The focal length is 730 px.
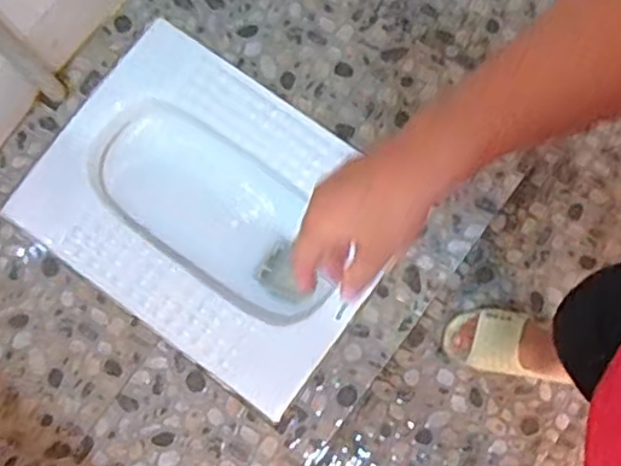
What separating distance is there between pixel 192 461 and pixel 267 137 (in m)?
0.506

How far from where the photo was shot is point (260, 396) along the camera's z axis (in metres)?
1.063

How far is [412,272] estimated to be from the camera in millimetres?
1089

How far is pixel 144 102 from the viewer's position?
117.8 cm

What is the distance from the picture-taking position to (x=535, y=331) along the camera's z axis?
1.187 m

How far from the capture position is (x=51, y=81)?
114.9 cm

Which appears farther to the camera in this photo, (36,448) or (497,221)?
(497,221)

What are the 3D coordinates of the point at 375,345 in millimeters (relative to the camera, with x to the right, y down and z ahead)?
(95, 169, 1080)

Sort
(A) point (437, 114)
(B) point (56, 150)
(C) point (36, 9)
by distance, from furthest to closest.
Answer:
(B) point (56, 150), (C) point (36, 9), (A) point (437, 114)

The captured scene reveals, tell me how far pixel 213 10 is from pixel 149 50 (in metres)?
0.129

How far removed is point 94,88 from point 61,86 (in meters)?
0.054

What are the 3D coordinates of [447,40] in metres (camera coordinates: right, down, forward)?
(0.245, -0.344, 1.337)

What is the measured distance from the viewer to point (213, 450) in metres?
1.052

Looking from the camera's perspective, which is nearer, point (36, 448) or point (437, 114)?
point (437, 114)

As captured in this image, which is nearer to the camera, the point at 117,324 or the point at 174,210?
the point at 117,324

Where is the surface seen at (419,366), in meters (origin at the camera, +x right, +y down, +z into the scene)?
(0.182, 0.225, 1.219)

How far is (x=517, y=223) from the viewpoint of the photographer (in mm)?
1255

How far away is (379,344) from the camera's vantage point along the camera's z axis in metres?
1.080

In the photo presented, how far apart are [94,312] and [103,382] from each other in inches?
4.23

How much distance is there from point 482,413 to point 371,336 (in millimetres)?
264

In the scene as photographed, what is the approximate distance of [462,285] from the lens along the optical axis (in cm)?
124.4

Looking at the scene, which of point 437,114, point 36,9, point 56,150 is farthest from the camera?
point 56,150

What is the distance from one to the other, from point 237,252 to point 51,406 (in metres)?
0.385
